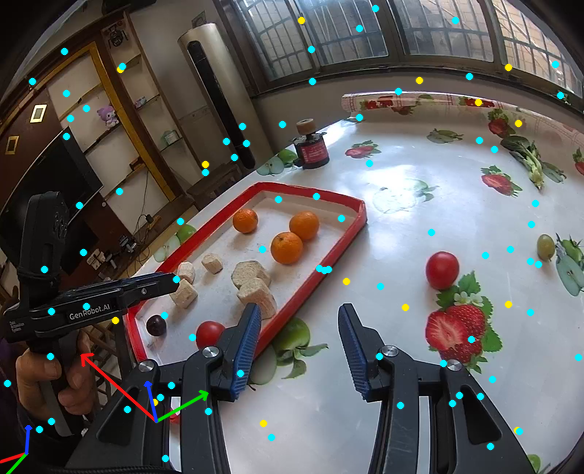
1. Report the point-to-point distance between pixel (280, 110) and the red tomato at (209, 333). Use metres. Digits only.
2.003
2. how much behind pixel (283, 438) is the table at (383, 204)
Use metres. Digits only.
0.145
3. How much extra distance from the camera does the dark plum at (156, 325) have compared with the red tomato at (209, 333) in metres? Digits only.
0.035
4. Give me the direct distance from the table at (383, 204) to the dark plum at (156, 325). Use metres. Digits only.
0.322
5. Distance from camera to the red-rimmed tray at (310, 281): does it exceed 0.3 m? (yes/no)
No.
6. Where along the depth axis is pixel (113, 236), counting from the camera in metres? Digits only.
1.536
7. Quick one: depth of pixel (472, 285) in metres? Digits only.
0.159
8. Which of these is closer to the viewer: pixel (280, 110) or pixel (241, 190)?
pixel (241, 190)
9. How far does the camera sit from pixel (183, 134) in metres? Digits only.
1.602
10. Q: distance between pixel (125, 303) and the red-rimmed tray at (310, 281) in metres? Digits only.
0.151
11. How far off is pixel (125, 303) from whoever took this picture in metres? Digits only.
0.119
